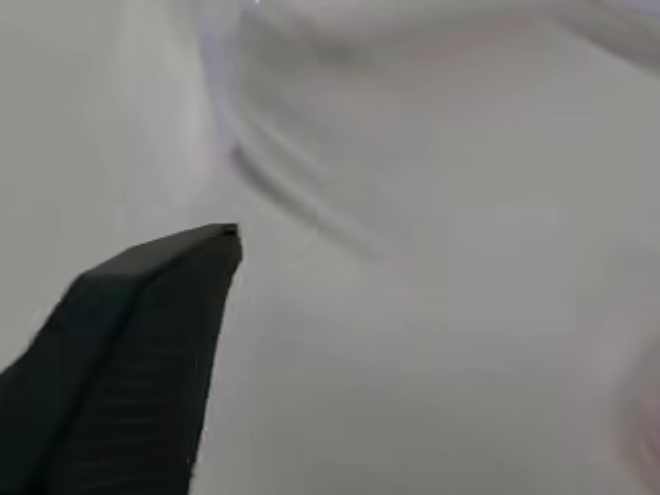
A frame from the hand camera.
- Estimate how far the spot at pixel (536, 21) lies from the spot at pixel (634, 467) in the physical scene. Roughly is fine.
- 11 cm
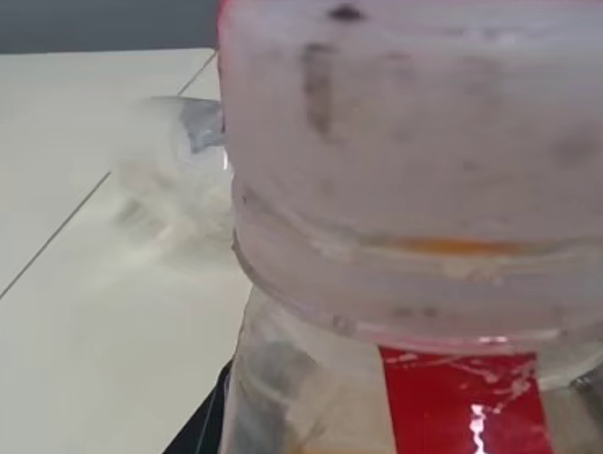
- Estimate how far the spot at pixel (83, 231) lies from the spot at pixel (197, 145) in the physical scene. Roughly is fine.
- 9 cm
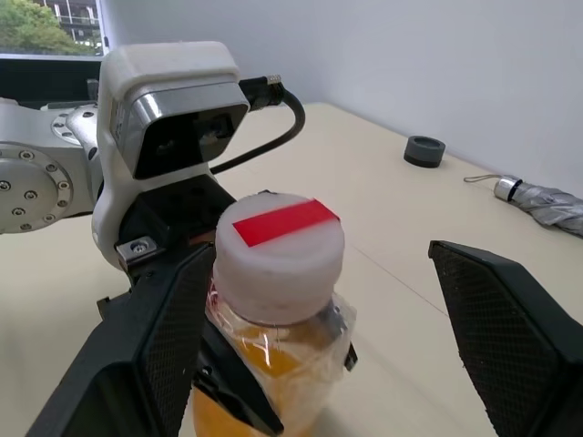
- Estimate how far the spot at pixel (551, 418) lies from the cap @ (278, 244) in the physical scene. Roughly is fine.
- 7 cm
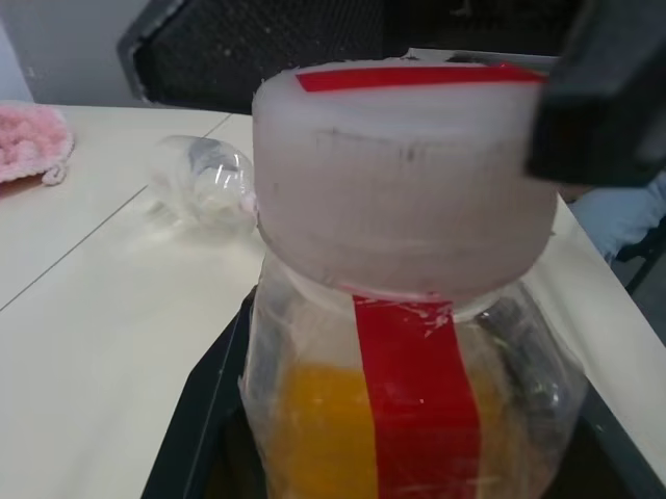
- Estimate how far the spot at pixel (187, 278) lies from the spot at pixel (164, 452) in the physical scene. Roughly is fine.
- 24 cm
